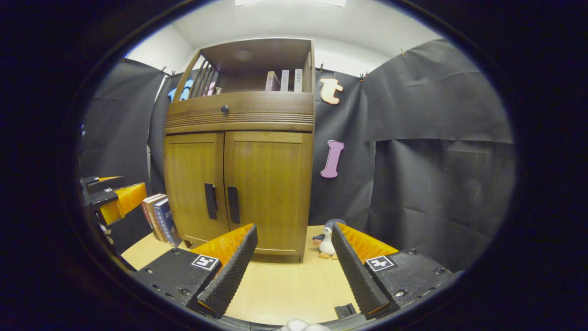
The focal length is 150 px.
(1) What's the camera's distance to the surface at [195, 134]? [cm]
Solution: about 40.2 centimetres
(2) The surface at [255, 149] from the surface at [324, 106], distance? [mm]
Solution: about 786 millimetres
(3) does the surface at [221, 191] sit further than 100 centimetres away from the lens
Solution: no
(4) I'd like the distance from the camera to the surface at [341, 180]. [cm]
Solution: about 103.9 centimetres
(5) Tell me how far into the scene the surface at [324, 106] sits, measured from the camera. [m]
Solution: about 0.973 metres
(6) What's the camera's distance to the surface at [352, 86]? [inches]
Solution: about 39.3 inches
